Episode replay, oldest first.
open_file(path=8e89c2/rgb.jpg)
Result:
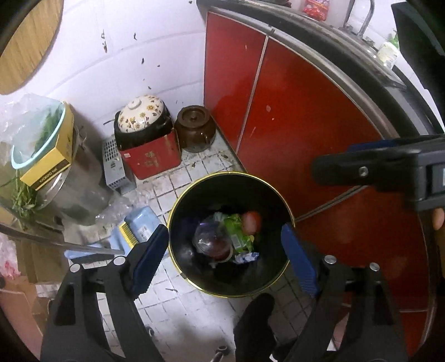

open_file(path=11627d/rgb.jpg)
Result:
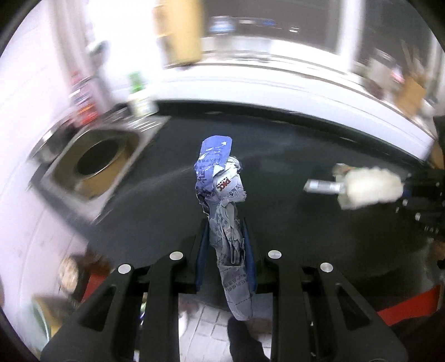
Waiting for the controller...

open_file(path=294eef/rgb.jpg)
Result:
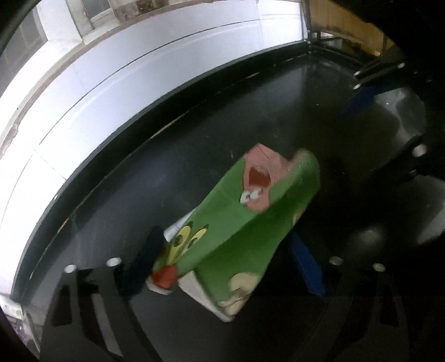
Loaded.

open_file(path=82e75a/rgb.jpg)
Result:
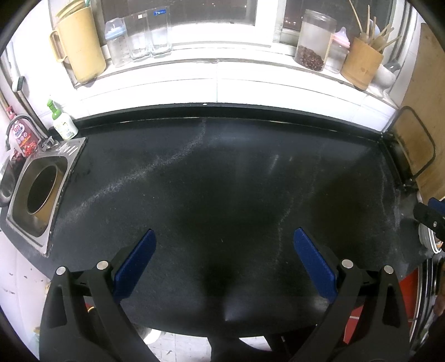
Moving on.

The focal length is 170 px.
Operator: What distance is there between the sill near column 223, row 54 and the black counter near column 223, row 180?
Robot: Approx. 31.1 cm
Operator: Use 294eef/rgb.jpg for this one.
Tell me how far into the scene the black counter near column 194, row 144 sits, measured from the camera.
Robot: Approx. 21.0 cm
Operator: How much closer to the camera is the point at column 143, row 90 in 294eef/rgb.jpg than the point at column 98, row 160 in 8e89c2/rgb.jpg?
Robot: 49.3 cm
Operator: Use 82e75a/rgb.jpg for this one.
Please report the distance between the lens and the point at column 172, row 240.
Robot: Approx. 29.5 cm
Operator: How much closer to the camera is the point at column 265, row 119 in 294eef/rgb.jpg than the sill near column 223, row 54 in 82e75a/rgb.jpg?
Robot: 12.3 cm
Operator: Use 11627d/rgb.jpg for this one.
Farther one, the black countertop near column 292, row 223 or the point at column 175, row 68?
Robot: The point at column 175, row 68
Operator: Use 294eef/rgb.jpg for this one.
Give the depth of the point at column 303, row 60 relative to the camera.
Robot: Approx. 32.7 cm
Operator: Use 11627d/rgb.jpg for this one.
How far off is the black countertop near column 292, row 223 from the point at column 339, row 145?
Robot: Approx. 32.7 cm
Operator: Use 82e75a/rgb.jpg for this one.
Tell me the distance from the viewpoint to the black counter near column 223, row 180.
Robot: Approx. 36.1 cm
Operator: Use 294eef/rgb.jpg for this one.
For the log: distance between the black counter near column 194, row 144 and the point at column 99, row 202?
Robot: Approx. 15.9 cm
